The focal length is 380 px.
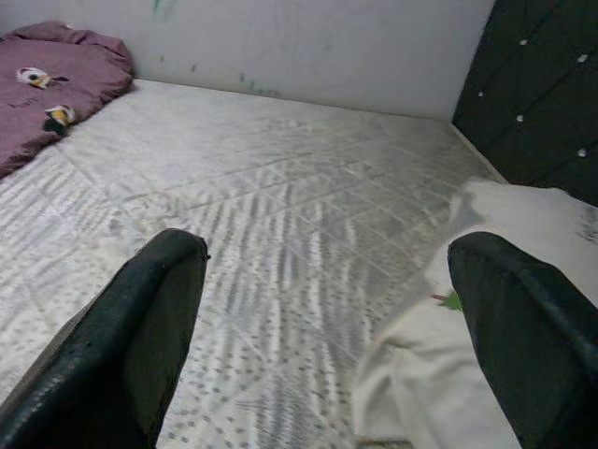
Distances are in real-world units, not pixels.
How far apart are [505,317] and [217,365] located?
1.530 feet

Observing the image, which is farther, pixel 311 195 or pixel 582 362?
pixel 311 195

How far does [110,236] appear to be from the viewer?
2.206 ft

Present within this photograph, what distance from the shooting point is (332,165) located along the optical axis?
1.035 m

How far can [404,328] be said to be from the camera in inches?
17.75

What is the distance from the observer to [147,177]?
0.853m

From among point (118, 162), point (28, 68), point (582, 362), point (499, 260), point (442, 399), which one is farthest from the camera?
point (28, 68)

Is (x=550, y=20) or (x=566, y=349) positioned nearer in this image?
(x=566, y=349)

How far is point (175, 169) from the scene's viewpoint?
0.898m

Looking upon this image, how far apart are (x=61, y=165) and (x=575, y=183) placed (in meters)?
1.159

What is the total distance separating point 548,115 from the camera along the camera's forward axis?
3.151 ft

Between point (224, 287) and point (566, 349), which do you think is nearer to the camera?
point (566, 349)

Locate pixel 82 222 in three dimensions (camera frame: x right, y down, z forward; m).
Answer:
(-0.398, 0.001, 0.694)

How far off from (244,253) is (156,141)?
1.666 feet

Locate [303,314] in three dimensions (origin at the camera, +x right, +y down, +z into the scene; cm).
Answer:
(0.6, 14.2, 57.9)

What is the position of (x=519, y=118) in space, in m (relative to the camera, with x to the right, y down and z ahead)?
(0.626, -0.293, 1.070)

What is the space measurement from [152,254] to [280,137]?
43.34 inches

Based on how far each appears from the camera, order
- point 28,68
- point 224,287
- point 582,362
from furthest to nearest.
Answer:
point 28,68 > point 224,287 > point 582,362

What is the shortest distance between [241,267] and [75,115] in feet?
2.414

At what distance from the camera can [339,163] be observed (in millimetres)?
1053

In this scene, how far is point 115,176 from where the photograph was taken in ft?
2.755

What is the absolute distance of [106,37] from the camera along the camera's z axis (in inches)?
53.18

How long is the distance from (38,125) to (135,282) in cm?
108.6
